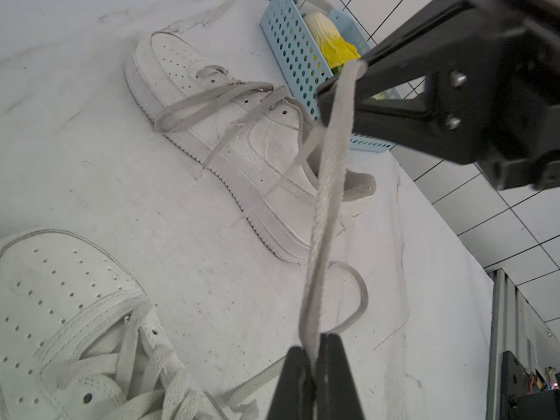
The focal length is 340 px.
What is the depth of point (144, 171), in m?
0.31
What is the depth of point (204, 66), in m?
0.33
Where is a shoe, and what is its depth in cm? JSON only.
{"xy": [235, 124], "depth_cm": 30.4}
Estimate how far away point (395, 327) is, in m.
0.41
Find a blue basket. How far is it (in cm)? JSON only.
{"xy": [296, 52], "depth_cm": 51.5}
